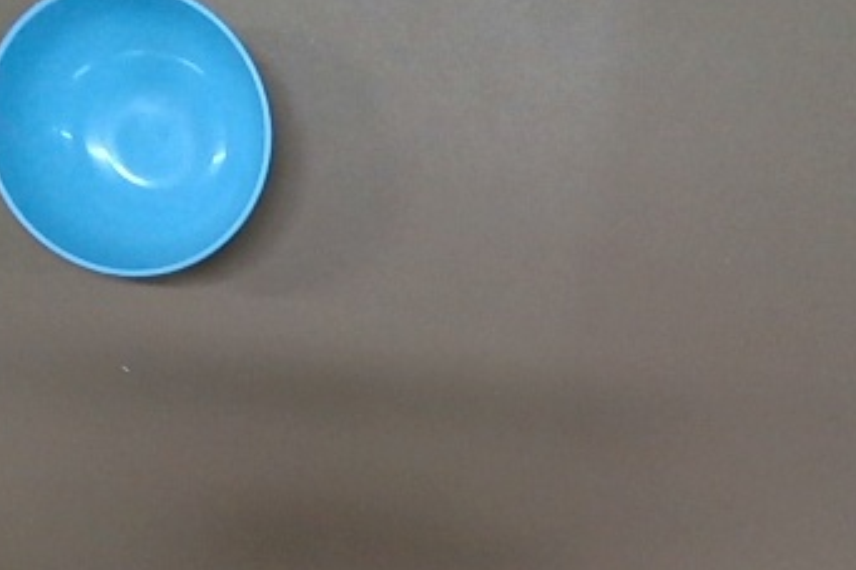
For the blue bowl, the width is 0.135 meters.
